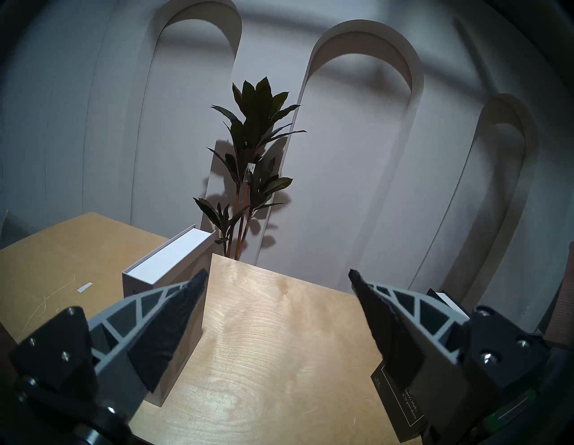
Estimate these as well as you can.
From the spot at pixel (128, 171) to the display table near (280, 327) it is 6.3 feet.
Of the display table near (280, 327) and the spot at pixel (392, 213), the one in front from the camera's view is the display table near (280, 327).
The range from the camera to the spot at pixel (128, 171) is 5.8 feet.
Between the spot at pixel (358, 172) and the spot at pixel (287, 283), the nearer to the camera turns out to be the spot at pixel (287, 283).
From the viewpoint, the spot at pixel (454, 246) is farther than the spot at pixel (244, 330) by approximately 4.1 feet.
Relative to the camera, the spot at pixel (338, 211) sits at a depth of 5.9 feet.
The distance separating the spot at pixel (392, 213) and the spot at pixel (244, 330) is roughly 4.7 feet.
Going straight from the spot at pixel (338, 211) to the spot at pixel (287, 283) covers 3.8 feet.
